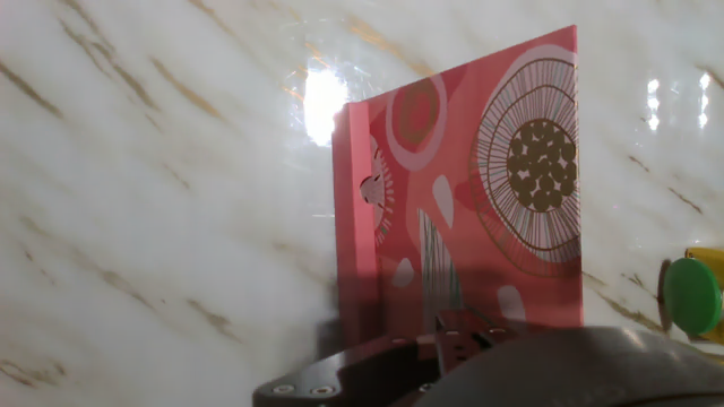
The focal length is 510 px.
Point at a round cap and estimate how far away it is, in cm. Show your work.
Location: (692, 292)
Edge pixels: (692, 259), (692, 334)
Apparent size = 334 - 259 = 75 px
True size ≈ 5.9 cm
Depth = focal length * true size / apparent size = 510 * 5.9 / 75 = 40.1 cm
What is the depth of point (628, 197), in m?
0.437
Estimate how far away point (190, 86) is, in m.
0.411
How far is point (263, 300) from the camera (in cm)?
42.3
